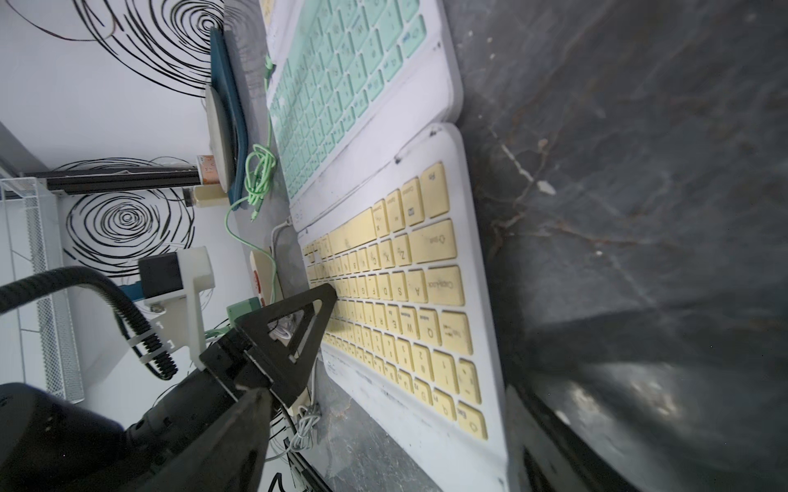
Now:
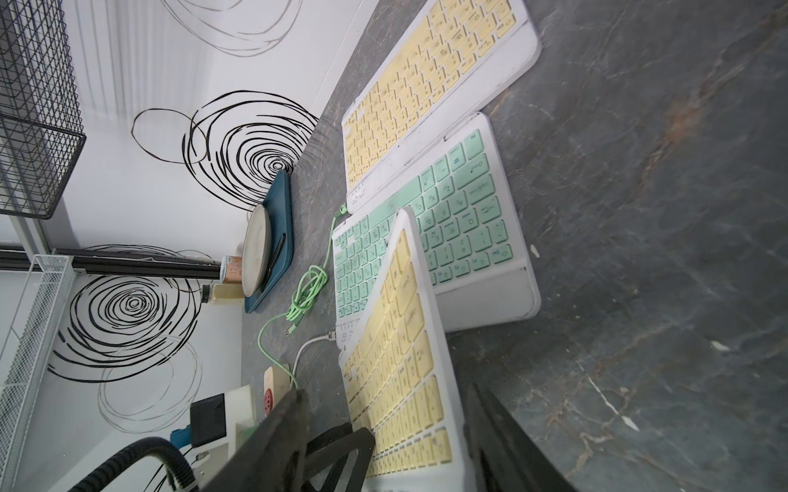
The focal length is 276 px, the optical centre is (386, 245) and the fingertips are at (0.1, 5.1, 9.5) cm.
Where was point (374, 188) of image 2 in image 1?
[285, 13]
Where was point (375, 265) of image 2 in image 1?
[303, 123]
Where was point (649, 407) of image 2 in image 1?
[571, 155]
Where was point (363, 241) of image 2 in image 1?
[289, 97]
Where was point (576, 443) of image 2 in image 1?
[486, 235]
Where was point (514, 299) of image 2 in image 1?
[430, 95]
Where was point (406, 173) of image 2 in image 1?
out of view
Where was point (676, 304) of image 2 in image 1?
out of view
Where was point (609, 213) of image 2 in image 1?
out of view
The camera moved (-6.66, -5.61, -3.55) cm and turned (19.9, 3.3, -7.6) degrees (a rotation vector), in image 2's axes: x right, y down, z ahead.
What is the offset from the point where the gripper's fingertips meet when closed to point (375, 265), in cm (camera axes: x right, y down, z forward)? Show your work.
In image 1: (303, 123)
Lens distortion: small
Corrected for the turn = (303, 123) rotated by (-19.9, -3.3, 7.6) degrees = (303, 215)
Parallax in x = 303 - 375 = -72 px
Pixels from centre = 303 - 386 = -83 px
Depth = (focal length * move right - pixels from centre * move ahead) / parallax = (276 * (-6.66) - (-83) * (-3.55)) / (-72) = (-1838.16 - 294.65) / (-72) = -2132.81 / (-72) = 29.6 cm
Right of the camera ≈ -1.1 cm
Down from the camera ≈ 2.0 cm
From the fingertips = (right, down, depth) - fingertips = (-1.1, 2.0, 29.6) - (0.1, 5.1, 9.5) = (-1.2, -3.1, 20.1) cm
Would the fingertips close on that exact spot? no
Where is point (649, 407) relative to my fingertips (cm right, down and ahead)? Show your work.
In image 1: (571, 155)
Lens distortion: small, but non-square pixels can throw off triangulation
Depth by eye ≈ 12.3 cm
Right of the camera ≈ 11.8 cm
Down from the camera ≈ 6.8 cm
From the fingertips = (right, down, depth) - fingertips = (11.8, 6.8, 12.3) - (0.1, 5.1, 9.5) = (11.7, 1.7, 2.8) cm
Would the fingertips close on that exact spot? no
